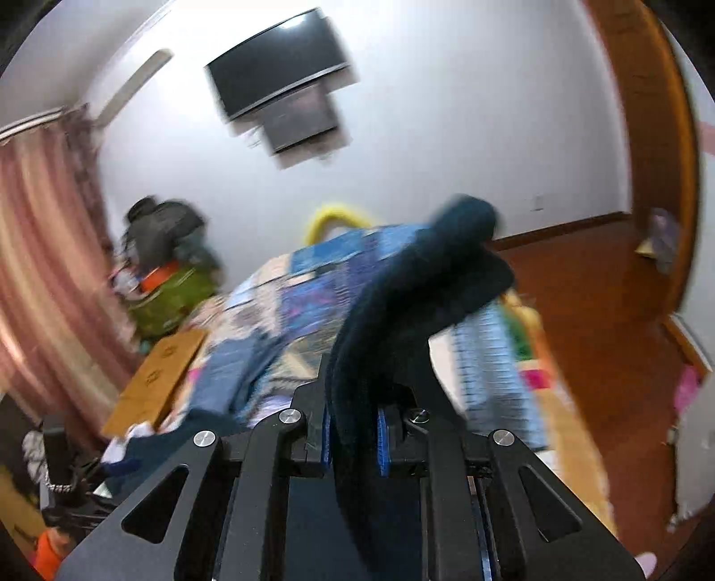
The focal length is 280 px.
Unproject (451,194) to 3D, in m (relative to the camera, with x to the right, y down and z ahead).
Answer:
(0.582, -0.581, 1.435)

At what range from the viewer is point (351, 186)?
1470 millimetres

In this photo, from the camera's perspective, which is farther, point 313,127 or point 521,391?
point 313,127

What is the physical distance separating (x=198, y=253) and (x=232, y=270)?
0.969 feet

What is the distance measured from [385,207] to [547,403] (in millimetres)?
1425

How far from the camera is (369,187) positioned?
146.6 centimetres

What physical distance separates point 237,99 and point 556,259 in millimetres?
2008

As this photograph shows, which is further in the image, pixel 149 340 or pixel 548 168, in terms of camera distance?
pixel 149 340

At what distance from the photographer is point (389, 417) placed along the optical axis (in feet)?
0.251

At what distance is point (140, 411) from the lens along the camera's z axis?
2.095 ft

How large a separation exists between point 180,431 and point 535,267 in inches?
65.46

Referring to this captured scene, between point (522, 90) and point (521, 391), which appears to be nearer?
point (521, 391)

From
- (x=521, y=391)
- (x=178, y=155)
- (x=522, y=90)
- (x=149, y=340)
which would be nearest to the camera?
(x=521, y=391)

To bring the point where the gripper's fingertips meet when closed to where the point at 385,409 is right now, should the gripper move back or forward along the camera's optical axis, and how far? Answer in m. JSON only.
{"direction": "back", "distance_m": 0.049}

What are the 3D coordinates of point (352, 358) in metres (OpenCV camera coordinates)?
(0.001, 0.017, 0.074)

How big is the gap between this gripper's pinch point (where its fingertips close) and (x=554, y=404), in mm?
293

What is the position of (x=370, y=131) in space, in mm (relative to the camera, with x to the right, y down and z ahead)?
(113, -877, 1283)

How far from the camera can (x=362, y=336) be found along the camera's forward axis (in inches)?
2.84

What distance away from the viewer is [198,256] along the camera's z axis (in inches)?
64.77

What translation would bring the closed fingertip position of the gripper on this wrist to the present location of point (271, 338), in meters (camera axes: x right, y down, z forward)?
(-0.186, 0.066, 0.512)

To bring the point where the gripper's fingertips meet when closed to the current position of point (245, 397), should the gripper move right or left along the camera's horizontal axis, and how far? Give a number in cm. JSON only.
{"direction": "left", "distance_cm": 18.7}

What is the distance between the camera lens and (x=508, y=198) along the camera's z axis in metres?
1.394

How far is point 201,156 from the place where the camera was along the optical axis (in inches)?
55.07

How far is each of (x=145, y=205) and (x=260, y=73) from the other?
3.887 ft

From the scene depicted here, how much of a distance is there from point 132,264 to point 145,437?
66.74 inches

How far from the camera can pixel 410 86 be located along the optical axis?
1116 millimetres

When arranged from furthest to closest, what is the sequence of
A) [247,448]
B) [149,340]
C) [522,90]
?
[149,340], [522,90], [247,448]
